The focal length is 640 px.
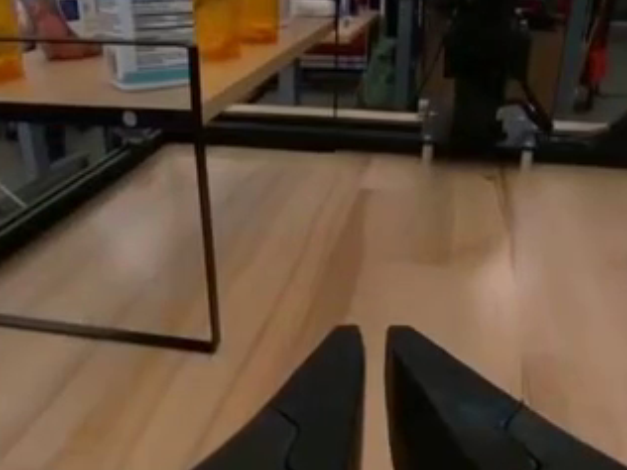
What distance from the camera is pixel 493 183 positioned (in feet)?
2.139

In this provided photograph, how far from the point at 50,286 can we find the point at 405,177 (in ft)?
1.198

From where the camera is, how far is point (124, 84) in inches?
14.40

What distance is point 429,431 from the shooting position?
3.15 inches

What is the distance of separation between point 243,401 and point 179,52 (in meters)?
0.201

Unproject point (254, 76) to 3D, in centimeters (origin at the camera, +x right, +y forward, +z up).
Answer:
(-3.9, 43.3, 10.6)

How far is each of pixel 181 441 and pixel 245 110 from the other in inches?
22.07

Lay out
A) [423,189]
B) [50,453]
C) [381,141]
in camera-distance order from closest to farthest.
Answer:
[50,453] < [423,189] < [381,141]

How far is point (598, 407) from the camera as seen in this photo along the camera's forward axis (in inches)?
13.53

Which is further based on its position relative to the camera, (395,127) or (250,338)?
(395,127)

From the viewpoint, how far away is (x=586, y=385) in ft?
1.185

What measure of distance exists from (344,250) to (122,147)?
31.0 centimetres

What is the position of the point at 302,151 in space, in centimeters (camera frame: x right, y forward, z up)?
(-1.3, 75.0, 9.6)

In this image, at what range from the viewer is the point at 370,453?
313 millimetres

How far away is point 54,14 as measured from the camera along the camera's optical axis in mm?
450

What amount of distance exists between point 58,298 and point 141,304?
62 mm

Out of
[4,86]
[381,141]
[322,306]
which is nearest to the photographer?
[4,86]

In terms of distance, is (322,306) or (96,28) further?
(96,28)

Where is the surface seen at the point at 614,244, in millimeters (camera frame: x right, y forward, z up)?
(248, 526, -8)

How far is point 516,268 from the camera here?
48.6 cm

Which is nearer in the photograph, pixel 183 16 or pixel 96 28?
pixel 183 16

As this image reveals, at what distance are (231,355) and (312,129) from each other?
43.1 cm

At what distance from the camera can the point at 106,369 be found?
0.376 meters
